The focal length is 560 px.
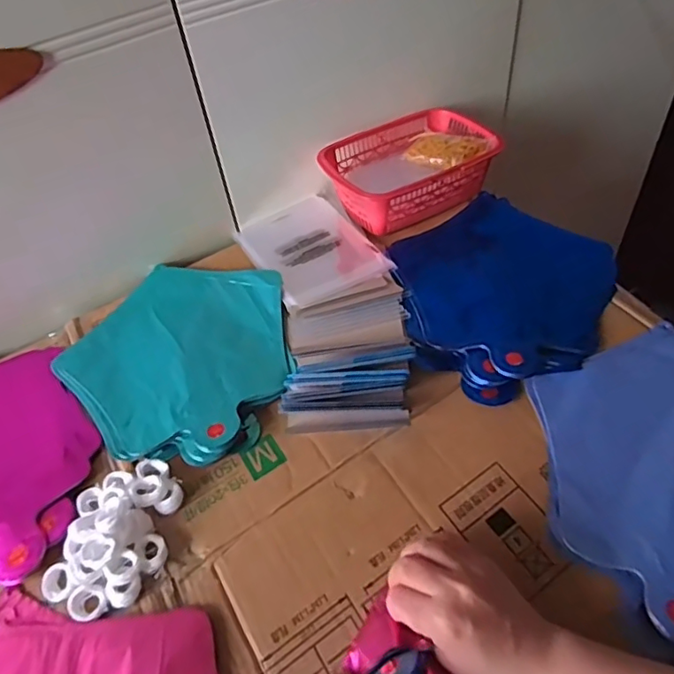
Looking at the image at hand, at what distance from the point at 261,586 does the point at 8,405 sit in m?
0.319

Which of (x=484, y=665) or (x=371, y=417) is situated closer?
(x=484, y=665)

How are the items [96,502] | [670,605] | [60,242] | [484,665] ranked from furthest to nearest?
[60,242], [96,502], [670,605], [484,665]

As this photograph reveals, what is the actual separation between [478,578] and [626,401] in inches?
9.23

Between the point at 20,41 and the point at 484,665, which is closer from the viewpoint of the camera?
the point at 484,665

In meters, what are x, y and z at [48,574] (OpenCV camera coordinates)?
(-0.226, 0.182, 0.471)

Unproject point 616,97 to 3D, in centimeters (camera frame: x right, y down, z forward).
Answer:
(61.0, -52.4, 117.3)

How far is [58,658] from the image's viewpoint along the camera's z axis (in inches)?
17.24

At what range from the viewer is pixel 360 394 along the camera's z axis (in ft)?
1.737

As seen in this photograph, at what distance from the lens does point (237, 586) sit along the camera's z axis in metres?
0.464

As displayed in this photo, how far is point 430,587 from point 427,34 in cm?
69.0

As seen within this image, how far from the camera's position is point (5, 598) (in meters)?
0.471

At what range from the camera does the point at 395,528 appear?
0.481 meters

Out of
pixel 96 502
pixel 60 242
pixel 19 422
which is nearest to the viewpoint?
pixel 96 502

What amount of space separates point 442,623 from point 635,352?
332 millimetres

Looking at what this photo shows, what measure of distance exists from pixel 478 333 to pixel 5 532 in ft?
1.489

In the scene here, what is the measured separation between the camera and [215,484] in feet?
1.691

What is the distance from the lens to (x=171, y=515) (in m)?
0.501

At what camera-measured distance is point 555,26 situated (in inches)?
43.35

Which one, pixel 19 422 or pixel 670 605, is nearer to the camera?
pixel 670 605

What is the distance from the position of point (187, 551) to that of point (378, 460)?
6.80 inches

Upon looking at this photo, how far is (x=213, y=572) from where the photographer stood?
0.470 m

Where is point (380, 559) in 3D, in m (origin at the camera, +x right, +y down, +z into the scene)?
(0.035, 0.170, 0.468)
